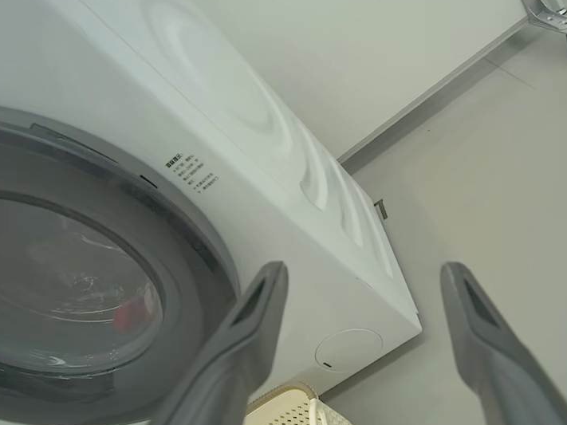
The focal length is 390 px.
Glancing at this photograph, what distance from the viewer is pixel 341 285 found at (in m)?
0.489

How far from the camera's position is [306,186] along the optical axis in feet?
1.793

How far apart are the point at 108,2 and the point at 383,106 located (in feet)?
2.261

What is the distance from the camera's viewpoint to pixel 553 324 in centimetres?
44.5

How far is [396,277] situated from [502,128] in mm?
415

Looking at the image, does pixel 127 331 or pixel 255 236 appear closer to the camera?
pixel 255 236

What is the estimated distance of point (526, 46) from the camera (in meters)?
0.883

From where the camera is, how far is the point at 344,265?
47.3 cm

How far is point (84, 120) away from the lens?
369 mm

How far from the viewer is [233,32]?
2.776ft

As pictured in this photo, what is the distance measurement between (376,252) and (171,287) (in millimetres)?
310

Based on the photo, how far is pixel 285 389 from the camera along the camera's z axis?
526 millimetres

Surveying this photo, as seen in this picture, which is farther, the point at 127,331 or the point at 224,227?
the point at 127,331

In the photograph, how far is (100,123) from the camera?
0.371 meters

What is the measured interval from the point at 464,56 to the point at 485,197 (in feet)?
1.310

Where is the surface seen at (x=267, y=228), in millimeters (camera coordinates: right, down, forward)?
(-16, 17, 437)

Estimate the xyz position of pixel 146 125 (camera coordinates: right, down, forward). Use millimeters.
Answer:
(-119, -76, 373)

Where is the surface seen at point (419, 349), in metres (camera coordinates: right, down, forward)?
(0.205, 0.209, 0.565)

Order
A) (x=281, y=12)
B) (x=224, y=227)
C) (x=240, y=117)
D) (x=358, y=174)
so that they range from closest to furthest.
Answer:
(x=224, y=227) → (x=240, y=117) → (x=281, y=12) → (x=358, y=174)

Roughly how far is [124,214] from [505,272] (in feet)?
1.680

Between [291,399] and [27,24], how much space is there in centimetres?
49.2

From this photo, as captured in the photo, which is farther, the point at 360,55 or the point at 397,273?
the point at 360,55

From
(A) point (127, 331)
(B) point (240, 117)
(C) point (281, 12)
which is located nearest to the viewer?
(B) point (240, 117)
